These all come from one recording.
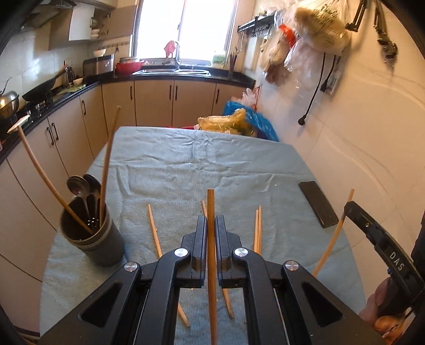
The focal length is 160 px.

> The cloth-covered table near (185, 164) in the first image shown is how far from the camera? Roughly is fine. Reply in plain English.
The camera sees the cloth-covered table near (185, 164) in the first image shown at a depth of 429 mm.
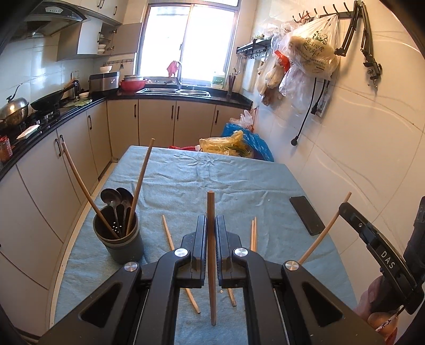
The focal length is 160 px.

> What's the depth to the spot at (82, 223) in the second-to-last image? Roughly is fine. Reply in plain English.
The depth of the spot at (82, 223) in the second-to-last image is 184 mm.
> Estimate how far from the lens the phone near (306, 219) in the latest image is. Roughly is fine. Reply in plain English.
The camera is separated from the phone near (306, 219) in the latest image by 447 mm.
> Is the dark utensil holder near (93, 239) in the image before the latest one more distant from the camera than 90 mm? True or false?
true
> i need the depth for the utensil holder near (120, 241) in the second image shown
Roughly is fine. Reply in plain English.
The distance from the camera to the utensil holder near (120, 241) in the second image shown comes out to 211 mm.
